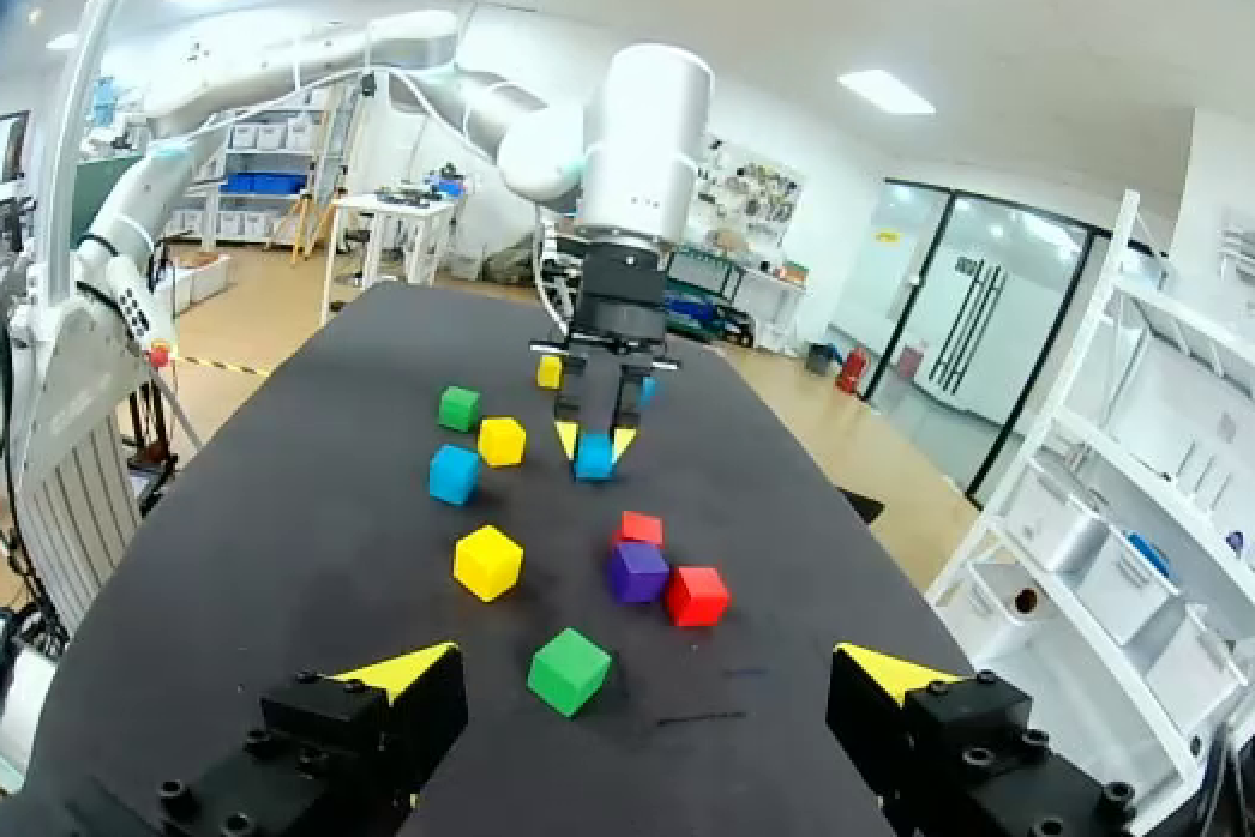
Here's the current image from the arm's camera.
If the robot picked up the red cube located at (694, 588), it would carry it to the yellow cube located at (488, 562) by moving it to the left in the frame.
The answer for where the blue cube located at (454, 466) is vertically in the image relative to the green cube located at (567, 672) is up.
Horizontal move in the image needed to bring the red cube located at (694, 588) to the blue cube located at (454, 466): left.
